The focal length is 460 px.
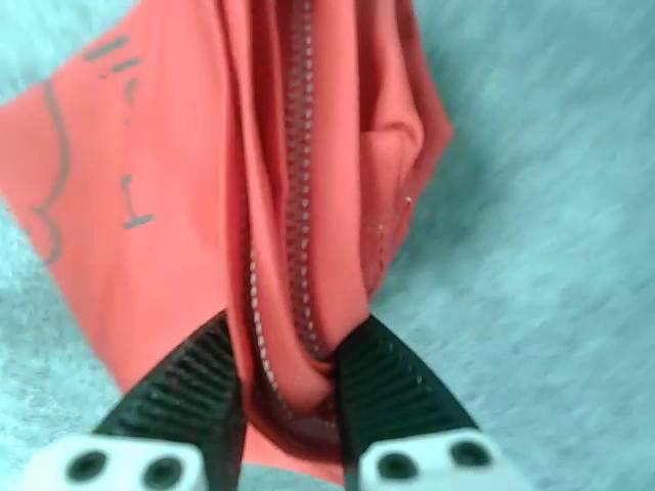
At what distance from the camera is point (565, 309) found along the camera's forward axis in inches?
7.49

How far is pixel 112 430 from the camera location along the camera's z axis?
8.2cm

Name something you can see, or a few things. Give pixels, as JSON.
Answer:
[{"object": "red shirt", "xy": [175, 205]}]

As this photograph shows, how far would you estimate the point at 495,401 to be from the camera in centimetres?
20.9

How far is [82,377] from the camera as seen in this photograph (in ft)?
0.75

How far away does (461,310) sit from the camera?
0.20 m

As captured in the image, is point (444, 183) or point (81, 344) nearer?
point (444, 183)

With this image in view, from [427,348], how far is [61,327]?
0.558ft

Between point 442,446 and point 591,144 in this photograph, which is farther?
point 591,144

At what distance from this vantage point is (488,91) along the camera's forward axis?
165mm

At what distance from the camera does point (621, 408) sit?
20.3 cm

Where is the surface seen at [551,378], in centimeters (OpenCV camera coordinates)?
(9.9, 6.0, 20.2)

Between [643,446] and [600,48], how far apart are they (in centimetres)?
17.3

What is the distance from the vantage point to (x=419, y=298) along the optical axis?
0.646 ft

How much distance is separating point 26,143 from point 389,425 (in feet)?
0.58

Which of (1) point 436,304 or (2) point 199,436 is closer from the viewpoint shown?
(2) point 199,436

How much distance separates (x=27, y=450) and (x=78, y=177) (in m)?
0.17

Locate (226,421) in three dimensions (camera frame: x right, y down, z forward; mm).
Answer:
(-18, 34, 88)
